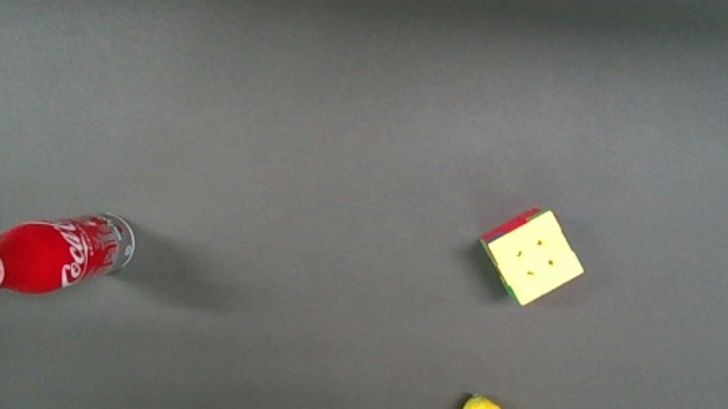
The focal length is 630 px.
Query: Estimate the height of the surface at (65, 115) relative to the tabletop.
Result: 0.0 in
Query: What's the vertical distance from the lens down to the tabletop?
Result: 21.2 in
